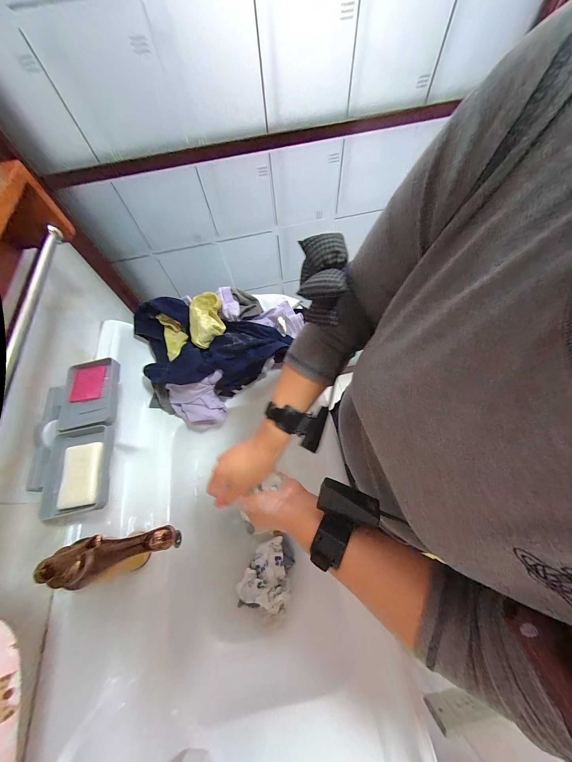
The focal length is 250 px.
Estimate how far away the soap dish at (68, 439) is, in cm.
42.3
